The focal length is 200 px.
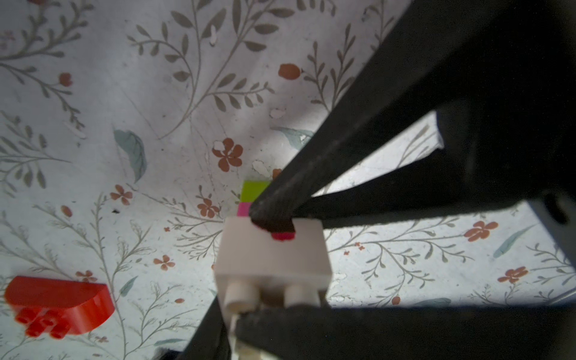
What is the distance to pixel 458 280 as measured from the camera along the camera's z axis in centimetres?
14.6

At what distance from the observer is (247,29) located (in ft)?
0.241

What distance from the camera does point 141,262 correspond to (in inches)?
5.21

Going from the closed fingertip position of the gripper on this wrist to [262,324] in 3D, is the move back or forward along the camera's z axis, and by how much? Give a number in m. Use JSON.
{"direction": "back", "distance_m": 0.045}

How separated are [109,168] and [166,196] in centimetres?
2.9

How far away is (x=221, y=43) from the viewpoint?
7.5cm

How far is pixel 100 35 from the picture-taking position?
0.074 m

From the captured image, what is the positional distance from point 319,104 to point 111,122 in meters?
0.091

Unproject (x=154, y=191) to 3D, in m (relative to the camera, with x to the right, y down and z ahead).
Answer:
(-0.063, 0.006, 0.106)

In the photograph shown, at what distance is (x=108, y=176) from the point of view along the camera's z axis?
10.2 centimetres

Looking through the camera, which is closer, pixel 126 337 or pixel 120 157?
pixel 120 157

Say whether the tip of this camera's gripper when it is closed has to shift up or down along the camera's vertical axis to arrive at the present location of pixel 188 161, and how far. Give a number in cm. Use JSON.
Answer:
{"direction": "up", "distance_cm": 5.8}

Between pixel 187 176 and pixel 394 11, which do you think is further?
pixel 187 176

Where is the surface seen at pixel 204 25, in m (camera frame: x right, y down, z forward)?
(-0.025, -0.052, 0.073)

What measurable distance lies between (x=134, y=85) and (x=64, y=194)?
0.244 feet

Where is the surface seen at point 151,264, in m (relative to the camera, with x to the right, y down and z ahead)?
(-0.081, 0.053, 0.133)

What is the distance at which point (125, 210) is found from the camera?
0.112 meters

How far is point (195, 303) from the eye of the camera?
15.3 centimetres

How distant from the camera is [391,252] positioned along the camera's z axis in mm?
133

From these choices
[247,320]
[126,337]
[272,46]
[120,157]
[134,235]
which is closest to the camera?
[247,320]

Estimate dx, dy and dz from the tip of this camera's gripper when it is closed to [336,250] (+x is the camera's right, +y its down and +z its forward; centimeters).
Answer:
(4.0, -0.7, 3.6)

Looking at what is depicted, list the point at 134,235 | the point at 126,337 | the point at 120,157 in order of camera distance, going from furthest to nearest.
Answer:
the point at 126,337 → the point at 134,235 → the point at 120,157

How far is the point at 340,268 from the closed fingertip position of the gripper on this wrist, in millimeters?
64

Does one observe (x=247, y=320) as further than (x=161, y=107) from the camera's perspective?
No

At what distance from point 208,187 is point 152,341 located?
0.561 ft

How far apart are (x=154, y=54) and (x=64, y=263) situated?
0.478 ft

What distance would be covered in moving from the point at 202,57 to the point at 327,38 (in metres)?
0.048
